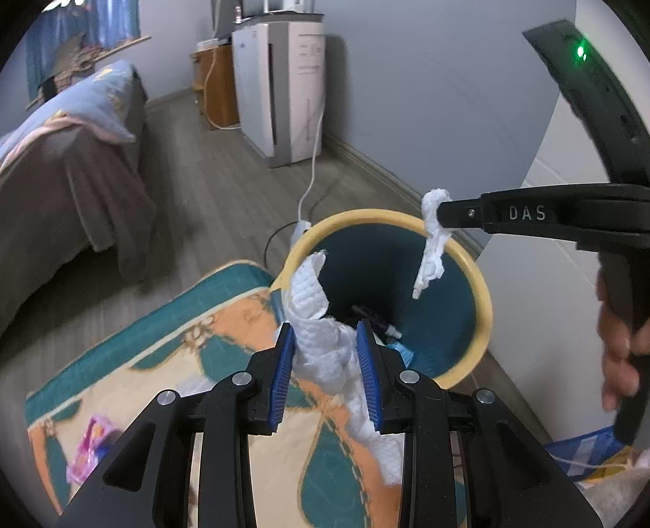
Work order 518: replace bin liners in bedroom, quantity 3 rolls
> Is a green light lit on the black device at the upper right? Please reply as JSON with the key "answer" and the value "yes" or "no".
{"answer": "yes"}
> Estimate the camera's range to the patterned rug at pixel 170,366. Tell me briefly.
Somewhere near 23.6cm.
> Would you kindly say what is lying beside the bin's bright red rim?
The rim is actually yellow; a patterned rug lies beside it.
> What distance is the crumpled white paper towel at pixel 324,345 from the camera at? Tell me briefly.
About 11.2cm from the camera.
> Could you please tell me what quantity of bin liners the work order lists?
3 rolls
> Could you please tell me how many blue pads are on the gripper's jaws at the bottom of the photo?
There are two blue pads on the gripper's jaws.
